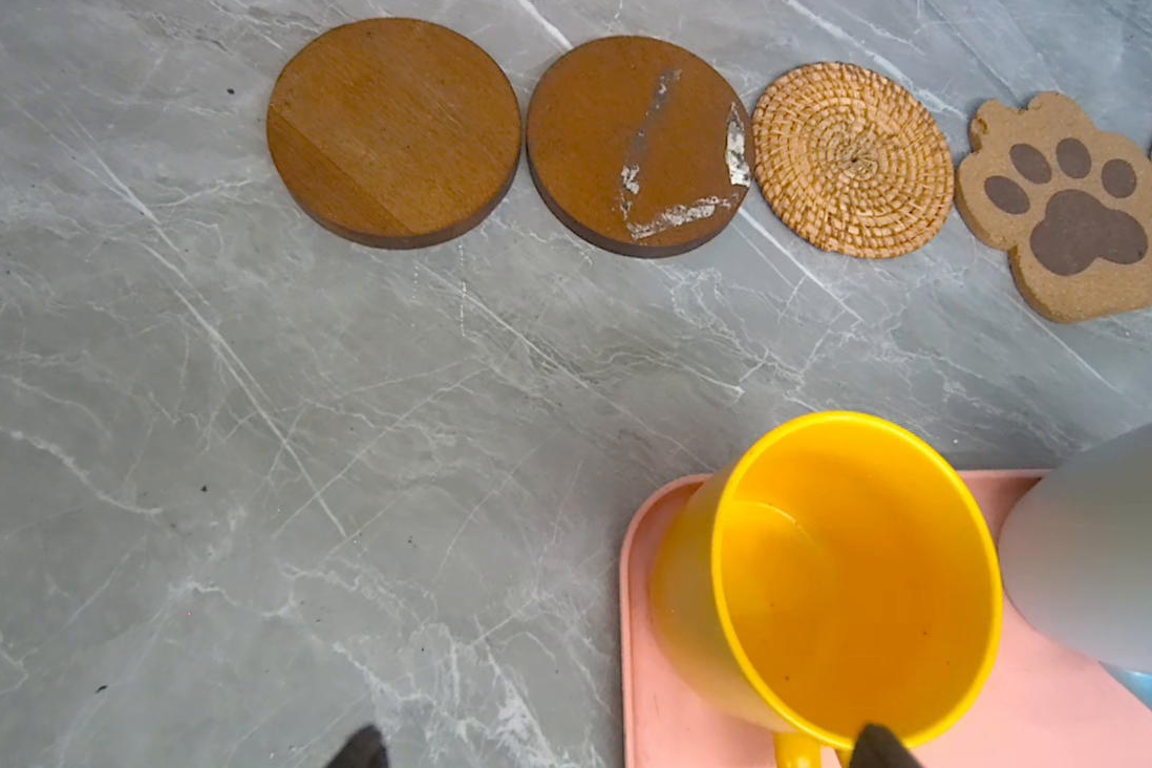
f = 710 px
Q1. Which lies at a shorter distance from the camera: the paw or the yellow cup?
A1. The yellow cup.

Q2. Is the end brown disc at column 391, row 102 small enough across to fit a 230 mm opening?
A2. Yes.

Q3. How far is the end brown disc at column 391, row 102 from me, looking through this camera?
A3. 318 mm.

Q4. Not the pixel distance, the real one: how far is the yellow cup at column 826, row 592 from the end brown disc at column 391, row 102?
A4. 268 mm.

